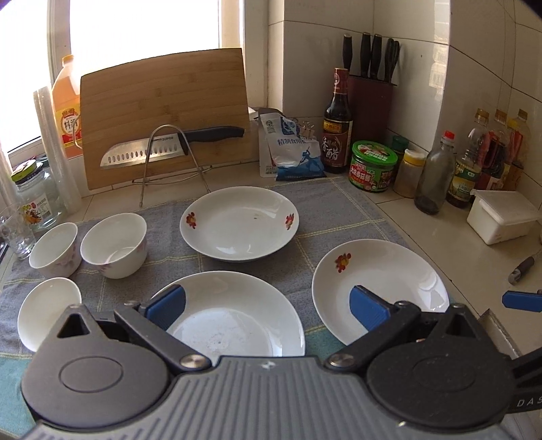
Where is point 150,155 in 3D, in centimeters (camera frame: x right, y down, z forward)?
(-22.9, -13.7, 44.0)

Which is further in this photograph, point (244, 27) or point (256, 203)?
point (244, 27)

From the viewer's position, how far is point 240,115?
0.478 m

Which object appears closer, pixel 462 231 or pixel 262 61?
pixel 462 231

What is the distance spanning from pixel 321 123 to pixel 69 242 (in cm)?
63.1

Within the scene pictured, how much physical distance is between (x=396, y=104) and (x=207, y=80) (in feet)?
1.443

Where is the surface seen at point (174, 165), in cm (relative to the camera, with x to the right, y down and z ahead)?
(-18.4, -12.1, 46.4)

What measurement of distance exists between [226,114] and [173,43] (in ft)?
0.980

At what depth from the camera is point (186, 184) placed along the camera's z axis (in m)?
0.532

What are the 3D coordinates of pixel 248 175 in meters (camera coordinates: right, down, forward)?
(-0.045, -0.116, 0.564)

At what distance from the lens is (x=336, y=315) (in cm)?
28.4

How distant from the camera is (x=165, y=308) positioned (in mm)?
109

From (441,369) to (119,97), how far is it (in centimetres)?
56.9

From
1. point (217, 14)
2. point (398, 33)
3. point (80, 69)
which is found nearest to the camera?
point (80, 69)

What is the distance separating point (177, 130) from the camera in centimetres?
44.2

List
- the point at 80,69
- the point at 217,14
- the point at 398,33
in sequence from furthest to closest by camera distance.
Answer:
1. the point at 217,14
2. the point at 398,33
3. the point at 80,69

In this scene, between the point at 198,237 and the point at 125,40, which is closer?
the point at 198,237

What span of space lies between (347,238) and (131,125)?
0.452 meters

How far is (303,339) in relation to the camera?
22.7 centimetres

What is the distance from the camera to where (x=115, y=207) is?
46.5cm

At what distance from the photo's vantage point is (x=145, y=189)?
51.9cm

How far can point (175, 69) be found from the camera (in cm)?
41.3

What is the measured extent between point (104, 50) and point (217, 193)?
0.515m
